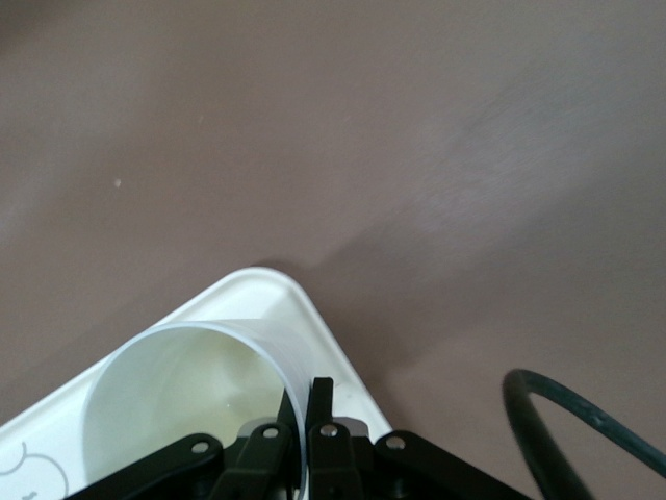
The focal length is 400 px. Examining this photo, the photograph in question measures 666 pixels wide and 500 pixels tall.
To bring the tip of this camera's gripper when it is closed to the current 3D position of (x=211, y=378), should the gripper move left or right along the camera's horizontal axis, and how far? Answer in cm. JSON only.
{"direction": "left", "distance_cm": 5.0}

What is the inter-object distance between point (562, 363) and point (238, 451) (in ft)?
0.608

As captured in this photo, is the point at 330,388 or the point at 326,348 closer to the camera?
the point at 330,388

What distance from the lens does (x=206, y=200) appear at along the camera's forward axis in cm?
24.2

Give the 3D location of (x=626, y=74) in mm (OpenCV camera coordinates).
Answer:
(161, -98, 221)

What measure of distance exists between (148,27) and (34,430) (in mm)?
258

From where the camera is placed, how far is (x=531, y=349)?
0.222m

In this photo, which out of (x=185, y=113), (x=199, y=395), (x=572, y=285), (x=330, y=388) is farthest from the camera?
(x=185, y=113)

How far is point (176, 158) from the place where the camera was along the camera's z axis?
0.244m

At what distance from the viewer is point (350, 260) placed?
0.233 metres

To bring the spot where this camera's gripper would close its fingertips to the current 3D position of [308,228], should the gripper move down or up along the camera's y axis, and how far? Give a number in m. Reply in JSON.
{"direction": "up", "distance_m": 0.073}

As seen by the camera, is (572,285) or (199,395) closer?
(199,395)

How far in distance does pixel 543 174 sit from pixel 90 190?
27.0 cm

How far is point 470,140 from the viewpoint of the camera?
228 millimetres

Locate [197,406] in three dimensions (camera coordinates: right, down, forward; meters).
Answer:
(-0.064, 0.072, 0.186)

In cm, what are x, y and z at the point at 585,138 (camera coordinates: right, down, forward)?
(13.9, -6.3, 22.2)

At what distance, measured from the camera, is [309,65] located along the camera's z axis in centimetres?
23.8

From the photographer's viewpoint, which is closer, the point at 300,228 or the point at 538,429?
the point at 538,429

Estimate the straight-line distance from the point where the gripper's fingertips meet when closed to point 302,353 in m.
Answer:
0.046

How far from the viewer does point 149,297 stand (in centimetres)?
24.3

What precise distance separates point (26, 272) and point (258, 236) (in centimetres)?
15.1

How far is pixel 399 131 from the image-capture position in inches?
9.14

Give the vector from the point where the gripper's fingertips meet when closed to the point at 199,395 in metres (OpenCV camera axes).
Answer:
(-0.053, 0.008, 0.025)

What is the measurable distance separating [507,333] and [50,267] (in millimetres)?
277

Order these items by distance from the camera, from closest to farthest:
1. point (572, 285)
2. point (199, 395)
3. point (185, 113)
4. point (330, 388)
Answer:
point (330, 388), point (199, 395), point (572, 285), point (185, 113)

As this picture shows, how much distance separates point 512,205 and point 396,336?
0.098 m

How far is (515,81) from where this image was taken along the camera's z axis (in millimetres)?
227
